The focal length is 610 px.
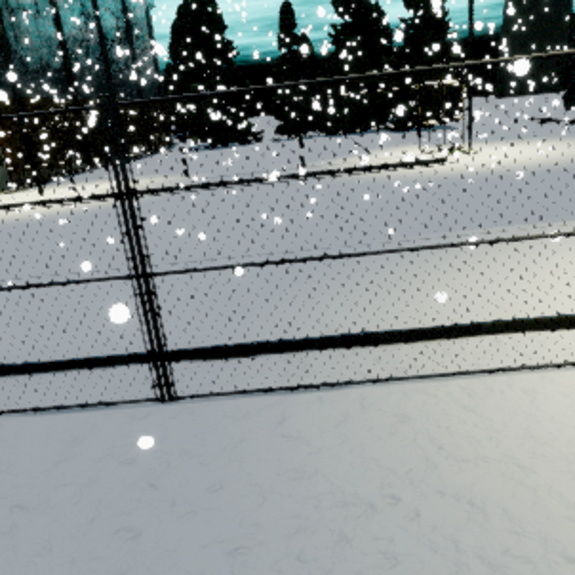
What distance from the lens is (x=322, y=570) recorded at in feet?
12.4

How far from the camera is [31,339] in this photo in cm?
878

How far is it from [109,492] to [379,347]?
383 centimetres

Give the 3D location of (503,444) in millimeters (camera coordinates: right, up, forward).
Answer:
(1844, -1358, 5046)

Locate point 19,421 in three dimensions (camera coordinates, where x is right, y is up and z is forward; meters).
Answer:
(-2.90, -1.48, 6.50)

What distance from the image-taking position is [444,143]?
36.2 m

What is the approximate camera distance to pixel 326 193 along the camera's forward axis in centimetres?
2246

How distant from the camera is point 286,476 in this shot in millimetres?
4899

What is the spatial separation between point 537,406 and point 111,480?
3959 mm

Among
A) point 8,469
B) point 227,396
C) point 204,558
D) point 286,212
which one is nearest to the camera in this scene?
point 204,558

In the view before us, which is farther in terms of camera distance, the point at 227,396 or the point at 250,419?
the point at 227,396

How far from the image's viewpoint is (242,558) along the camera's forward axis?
13.1ft

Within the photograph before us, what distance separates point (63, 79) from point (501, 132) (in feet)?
104

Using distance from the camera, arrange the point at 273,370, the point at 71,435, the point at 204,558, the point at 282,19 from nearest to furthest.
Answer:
the point at 204,558 → the point at 71,435 → the point at 273,370 → the point at 282,19

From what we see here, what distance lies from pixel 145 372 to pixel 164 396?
102 centimetres

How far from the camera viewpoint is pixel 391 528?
4133mm

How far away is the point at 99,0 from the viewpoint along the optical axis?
57.1 m

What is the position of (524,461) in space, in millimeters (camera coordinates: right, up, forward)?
(1913, -1421, 4753)

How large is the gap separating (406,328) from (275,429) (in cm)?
260

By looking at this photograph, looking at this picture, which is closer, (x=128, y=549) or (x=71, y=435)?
(x=128, y=549)

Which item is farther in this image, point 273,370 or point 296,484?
point 273,370

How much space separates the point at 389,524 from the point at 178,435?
8.03 feet

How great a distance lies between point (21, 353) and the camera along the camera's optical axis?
825 cm
